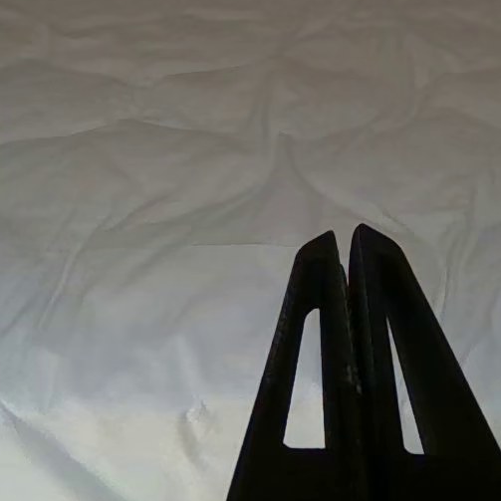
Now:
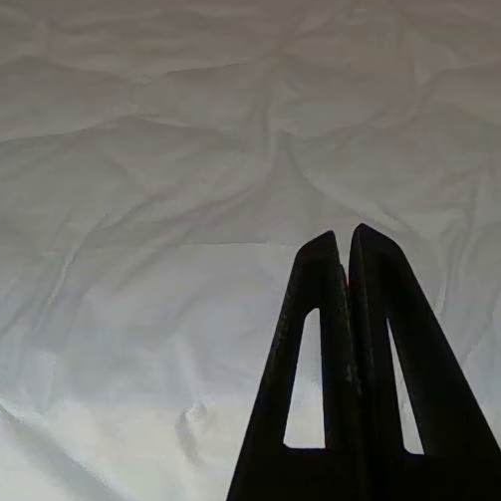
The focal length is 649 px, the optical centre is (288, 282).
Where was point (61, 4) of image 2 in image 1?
[62, 7]
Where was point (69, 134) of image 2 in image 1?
[70, 137]
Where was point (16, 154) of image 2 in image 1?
[18, 156]
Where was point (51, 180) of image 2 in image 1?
[53, 182]
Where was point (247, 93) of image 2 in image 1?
[248, 96]
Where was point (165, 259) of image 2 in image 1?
[167, 260]
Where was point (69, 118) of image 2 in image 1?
[70, 120]
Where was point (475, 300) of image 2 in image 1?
[474, 301]
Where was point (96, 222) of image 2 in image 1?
[97, 223]
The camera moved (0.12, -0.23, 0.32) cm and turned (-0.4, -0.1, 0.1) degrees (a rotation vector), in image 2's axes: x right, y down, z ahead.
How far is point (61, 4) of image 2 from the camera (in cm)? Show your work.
Same point in image 1: (62, 7)
Lens distortion: small
Without the rotation = (62, 7) rotated by (0.4, 0.1, -0.1) degrees = (62, 2)
Shift in y = 2 - 4 = -2 px, too small to triangulate
Depth ≈ 86.5 cm
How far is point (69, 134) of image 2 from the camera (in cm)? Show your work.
Same point in image 1: (70, 137)
Lens distortion: small
Without the rotation = (70, 137) rotated by (0.4, 0.1, -0.1) degrees = (71, 133)
Shift in x = 71 - 69 = 2 px, too small to triangulate
Depth ≈ 63.0 cm
